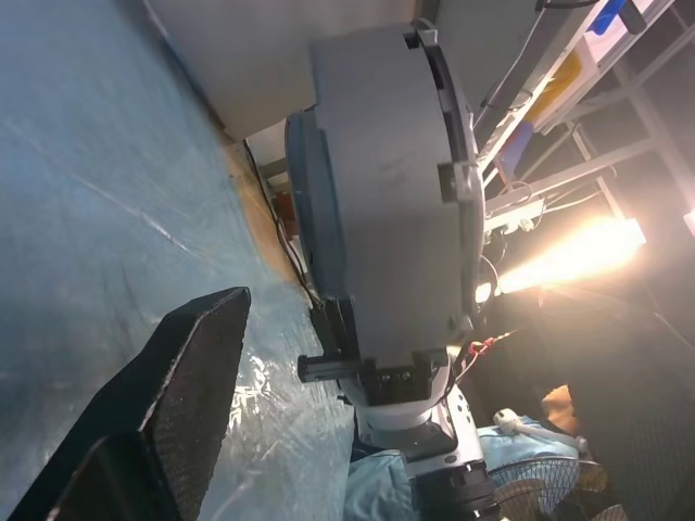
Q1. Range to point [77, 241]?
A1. Around 18.6 centimeters.

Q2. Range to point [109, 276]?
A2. Around 19.9 centimeters.

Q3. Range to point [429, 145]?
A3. Around 9.0 centimeters.

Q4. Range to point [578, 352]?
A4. Around 8.6 centimeters.

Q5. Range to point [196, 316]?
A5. Around 7.6 centimeters.

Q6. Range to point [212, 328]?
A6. Around 8.2 centimeters.

